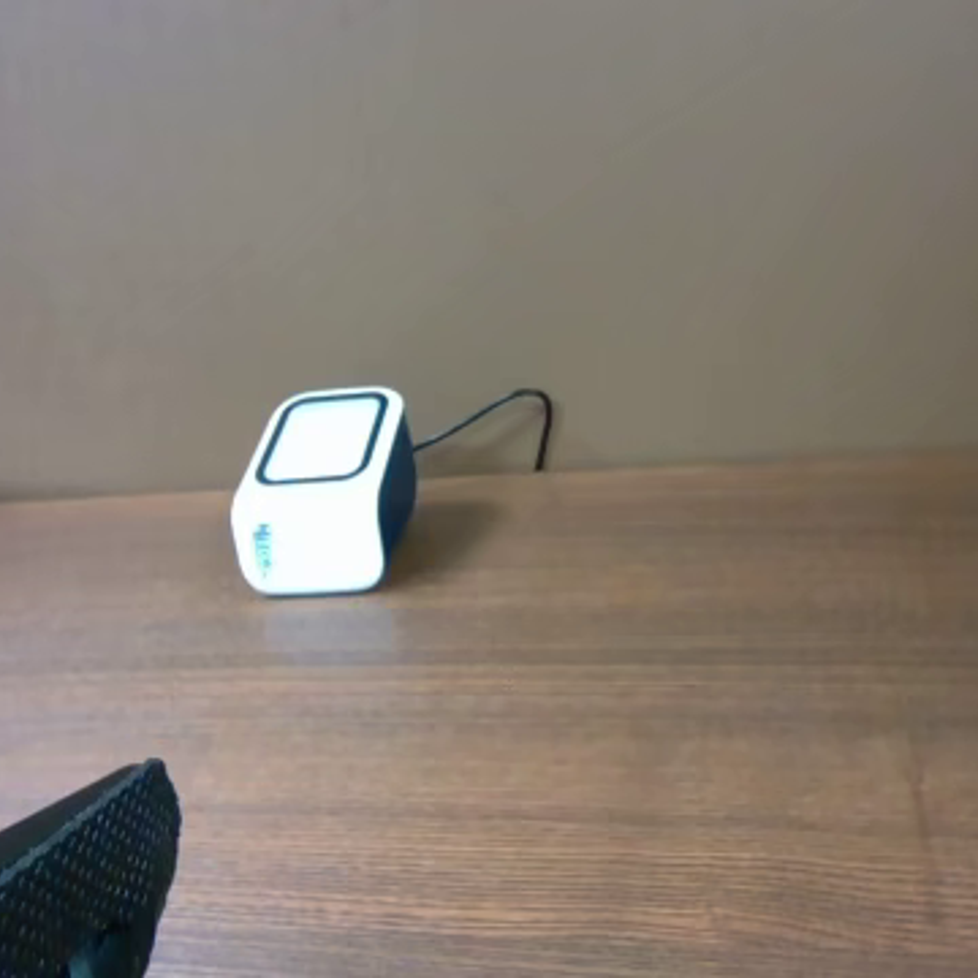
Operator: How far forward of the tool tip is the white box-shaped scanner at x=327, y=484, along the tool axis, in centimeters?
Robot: 38.6 centimeters
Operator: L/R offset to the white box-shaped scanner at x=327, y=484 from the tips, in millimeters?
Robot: Left: 159 millimeters
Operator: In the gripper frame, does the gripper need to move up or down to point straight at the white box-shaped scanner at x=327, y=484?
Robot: Down
